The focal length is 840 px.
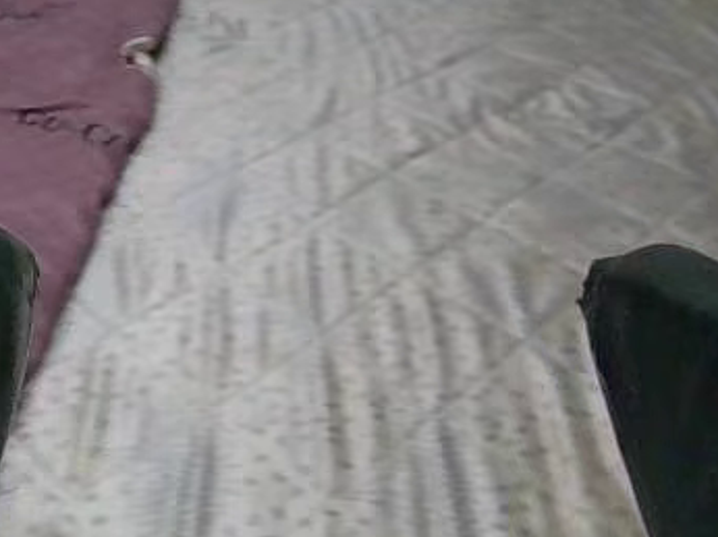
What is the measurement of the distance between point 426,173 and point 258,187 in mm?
147

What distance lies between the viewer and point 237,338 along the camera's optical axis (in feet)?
1.860

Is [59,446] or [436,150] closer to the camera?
[59,446]

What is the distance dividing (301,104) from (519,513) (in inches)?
17.77

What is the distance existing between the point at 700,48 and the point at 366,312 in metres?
0.586

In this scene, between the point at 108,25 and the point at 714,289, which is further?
the point at 108,25

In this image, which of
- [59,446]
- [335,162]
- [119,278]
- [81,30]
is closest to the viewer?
[59,446]

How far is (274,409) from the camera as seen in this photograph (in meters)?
0.526

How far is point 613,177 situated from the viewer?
75.7 centimetres

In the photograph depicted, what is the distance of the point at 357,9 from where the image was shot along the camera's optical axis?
97.8 cm

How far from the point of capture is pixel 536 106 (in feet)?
2.754

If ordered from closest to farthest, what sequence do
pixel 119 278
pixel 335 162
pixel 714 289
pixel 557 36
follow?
pixel 714 289 → pixel 119 278 → pixel 335 162 → pixel 557 36

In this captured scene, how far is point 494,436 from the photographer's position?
53.0 centimetres

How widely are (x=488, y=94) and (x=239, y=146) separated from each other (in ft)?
0.867

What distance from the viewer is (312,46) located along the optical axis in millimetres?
898

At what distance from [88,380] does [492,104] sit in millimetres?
491

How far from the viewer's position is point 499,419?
54.0cm

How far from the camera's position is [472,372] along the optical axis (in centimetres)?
56.8

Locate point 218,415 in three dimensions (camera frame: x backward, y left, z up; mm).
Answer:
(-518, 87, -91)

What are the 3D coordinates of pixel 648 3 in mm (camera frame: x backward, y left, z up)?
(-1058, -347, 322)

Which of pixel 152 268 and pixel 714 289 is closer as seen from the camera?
pixel 714 289

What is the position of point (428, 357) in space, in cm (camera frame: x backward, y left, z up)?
(-57.3, -4.5, -5.9)

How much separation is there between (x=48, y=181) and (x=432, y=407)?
1.122 ft
